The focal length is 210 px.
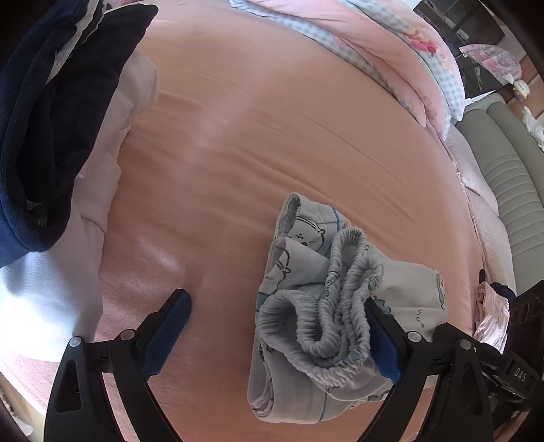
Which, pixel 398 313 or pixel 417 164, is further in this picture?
pixel 417 164

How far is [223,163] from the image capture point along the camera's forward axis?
0.15 metres

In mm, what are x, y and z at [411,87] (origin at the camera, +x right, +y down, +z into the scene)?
(442, -449, 413)

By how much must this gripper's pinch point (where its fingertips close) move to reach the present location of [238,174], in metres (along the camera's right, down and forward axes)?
(-0.023, -0.078, 0.020)

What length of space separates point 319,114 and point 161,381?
0.30 meters

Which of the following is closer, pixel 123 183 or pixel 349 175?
pixel 123 183

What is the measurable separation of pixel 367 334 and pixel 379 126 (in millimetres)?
361

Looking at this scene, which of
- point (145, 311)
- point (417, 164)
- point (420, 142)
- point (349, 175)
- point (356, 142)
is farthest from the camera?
point (420, 142)

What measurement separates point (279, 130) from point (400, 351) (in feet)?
0.65

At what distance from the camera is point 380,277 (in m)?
0.10

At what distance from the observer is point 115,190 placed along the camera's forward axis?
0.346 ft

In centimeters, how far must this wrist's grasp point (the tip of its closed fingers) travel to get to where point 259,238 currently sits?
3.2

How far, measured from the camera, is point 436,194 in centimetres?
30.4

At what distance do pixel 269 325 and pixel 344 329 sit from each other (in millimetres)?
36

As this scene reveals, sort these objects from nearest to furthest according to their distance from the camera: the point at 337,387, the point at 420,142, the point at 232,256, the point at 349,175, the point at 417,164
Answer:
the point at 337,387
the point at 232,256
the point at 349,175
the point at 417,164
the point at 420,142

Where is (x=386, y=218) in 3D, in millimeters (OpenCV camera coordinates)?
(126, -15, 201)

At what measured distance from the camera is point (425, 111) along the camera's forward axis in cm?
46.6

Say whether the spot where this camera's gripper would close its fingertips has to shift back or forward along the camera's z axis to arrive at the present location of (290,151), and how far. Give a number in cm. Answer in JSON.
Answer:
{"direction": "forward", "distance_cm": 5.0}

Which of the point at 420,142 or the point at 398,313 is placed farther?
the point at 420,142

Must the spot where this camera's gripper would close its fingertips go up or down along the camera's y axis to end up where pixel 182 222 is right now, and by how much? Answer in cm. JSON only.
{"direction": "up", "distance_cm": 4.1}

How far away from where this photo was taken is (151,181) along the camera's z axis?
123mm

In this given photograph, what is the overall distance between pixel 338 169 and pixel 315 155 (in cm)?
2.9

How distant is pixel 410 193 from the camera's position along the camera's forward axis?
25.0 cm

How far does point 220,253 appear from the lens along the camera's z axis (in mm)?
124

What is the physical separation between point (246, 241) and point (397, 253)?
16.0 cm

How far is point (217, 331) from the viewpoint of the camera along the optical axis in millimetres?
107

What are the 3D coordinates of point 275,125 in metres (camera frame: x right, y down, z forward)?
(0.006, -0.107, 0.189)
